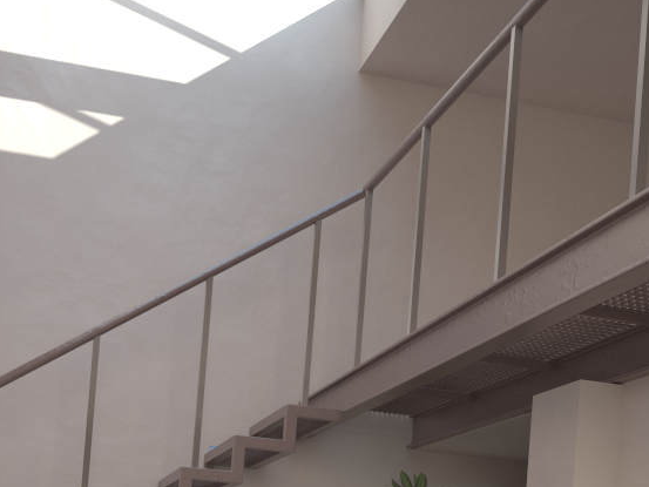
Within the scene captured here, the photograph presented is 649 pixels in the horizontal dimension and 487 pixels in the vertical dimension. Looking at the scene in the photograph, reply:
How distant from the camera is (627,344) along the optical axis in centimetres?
431

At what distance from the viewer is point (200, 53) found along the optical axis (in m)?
6.76

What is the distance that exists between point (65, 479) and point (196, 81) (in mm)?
2452

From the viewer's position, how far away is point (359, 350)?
5464 millimetres

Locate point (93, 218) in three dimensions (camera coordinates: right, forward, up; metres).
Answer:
(-1.32, 6.30, 0.14)

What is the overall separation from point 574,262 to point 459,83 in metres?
1.45

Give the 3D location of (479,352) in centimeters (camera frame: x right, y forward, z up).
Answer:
(57, 397, -39)

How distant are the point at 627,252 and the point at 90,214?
388cm

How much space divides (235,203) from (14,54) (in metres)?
1.47

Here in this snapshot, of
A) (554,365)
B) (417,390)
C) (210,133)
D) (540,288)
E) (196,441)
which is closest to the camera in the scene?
(540,288)

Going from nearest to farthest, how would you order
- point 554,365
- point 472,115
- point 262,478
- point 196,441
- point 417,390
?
1. point 554,365
2. point 196,441
3. point 417,390
4. point 262,478
5. point 472,115

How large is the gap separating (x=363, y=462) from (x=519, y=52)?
2909 millimetres

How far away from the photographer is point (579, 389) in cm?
425

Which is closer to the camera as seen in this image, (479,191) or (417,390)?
(417,390)

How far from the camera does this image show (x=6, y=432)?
5.81 metres

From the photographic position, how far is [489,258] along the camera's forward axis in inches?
272

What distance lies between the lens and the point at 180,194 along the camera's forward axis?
21.3 ft

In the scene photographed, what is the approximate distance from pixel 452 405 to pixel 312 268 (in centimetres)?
112

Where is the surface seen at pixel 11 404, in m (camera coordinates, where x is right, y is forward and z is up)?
(-1.74, 5.86, -0.85)

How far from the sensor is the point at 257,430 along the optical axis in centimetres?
597

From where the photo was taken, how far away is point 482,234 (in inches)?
274

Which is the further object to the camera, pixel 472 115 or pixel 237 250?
pixel 472 115

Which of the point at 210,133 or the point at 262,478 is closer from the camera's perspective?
the point at 262,478
